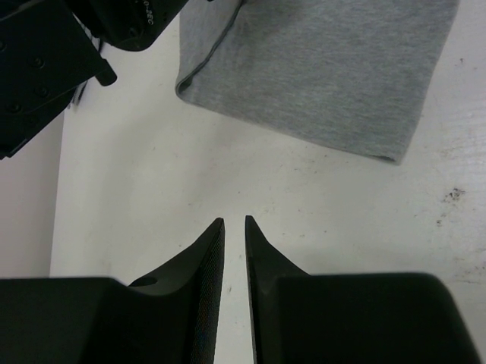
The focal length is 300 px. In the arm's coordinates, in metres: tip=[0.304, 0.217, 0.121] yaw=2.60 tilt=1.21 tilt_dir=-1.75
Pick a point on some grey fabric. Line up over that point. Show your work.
Grey fabric: at (332, 73)
Spot straight below the gripper: (330, 229)
Error right in the image ≈ 0.014 m
Error up in the image ≈ 0.118 m
Image right, in the arm's axes = (cos(yaw), sin(yaw)) = (cos(2.60), sin(2.60)) = (-0.857, 0.516)
Image up, in the arm's axes = (-sin(yaw), cos(yaw)) = (-0.516, -0.857)
Move = error right × image right + error up × image up = 0.014 × (-0.857, 0.516) + 0.118 × (-0.516, -0.857) = (-0.073, -0.094) m
Target = tip + move = (0.304, 0.217) + (-0.073, -0.094) = (0.231, 0.123) m
Distance to move = √((-0.073)² + (-0.094)²) = 0.119 m
Lined up to begin with (within 0.02 m)? 0.119 ≥ 0.02, so no
